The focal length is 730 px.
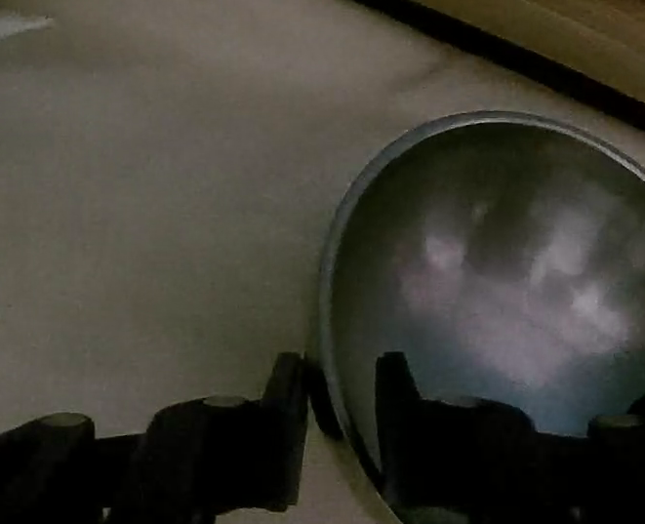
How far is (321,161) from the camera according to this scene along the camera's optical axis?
0.235m

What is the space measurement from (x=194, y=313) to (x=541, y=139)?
0.337 ft

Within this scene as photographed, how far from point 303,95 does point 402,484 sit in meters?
0.165

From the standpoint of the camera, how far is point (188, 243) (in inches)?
8.01

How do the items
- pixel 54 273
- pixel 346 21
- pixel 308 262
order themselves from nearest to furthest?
pixel 54 273
pixel 308 262
pixel 346 21

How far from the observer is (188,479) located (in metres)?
0.084

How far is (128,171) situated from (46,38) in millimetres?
57

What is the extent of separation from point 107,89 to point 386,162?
0.331ft

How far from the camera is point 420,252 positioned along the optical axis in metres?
0.184

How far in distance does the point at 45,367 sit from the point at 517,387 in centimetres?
12.0

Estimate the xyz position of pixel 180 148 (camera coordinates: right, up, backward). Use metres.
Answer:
(-0.043, 0.034, -0.218)

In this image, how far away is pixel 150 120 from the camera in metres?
0.219

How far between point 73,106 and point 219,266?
66 millimetres

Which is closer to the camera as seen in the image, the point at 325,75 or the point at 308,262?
the point at 308,262

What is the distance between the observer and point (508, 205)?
0.190 metres

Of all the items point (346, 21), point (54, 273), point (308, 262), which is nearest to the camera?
point (54, 273)

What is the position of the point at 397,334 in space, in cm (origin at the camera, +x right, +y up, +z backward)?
(1.8, -1.8, -18.0)

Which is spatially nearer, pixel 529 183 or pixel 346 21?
pixel 529 183

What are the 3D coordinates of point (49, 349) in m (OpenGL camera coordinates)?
(-0.067, -0.022, -0.170)

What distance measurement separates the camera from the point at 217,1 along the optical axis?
0.746 ft

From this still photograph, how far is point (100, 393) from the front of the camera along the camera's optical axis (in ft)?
0.561

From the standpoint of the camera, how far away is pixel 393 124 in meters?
0.254
